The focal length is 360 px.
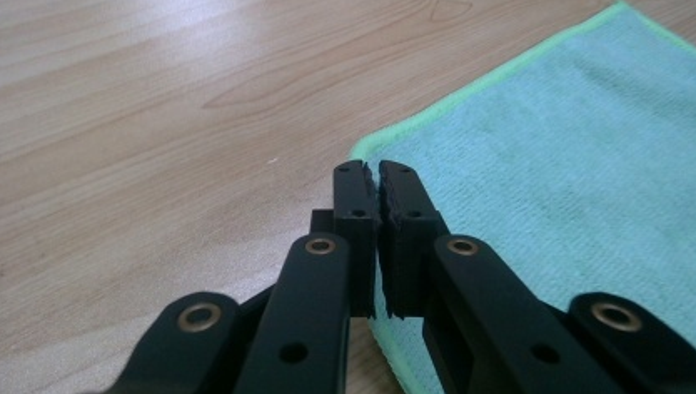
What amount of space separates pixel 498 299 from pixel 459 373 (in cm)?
1.8

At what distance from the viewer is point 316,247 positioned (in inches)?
3.12

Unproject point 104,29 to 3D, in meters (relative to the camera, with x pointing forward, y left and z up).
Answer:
(0.160, 0.109, 0.075)

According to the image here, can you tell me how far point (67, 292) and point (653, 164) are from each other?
239 millimetres

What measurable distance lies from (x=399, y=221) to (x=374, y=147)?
72 millimetres

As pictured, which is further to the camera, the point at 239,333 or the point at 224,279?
the point at 224,279

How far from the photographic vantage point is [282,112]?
0.152 meters

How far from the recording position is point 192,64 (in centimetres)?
15.8

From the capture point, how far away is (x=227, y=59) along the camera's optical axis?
162 mm

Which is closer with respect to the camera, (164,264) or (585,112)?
(164,264)

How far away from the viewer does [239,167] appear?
138 millimetres

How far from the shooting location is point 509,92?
174mm

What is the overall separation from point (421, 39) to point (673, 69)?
0.471 feet

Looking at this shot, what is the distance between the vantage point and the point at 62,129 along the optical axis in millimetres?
136

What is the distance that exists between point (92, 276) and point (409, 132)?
12.7 cm

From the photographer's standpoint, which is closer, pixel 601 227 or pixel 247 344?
pixel 247 344

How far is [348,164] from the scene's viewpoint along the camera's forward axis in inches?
4.36

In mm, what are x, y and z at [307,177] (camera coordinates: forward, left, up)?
(140, 15, 7)

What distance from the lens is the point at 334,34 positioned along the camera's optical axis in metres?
0.177

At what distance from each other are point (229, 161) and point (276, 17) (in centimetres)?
8.5

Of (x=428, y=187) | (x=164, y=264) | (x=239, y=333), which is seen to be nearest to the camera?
(x=239, y=333)

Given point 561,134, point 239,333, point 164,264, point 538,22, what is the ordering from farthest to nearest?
point 538,22, point 561,134, point 164,264, point 239,333

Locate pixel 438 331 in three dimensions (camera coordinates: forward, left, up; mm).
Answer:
(76, -19, -28)
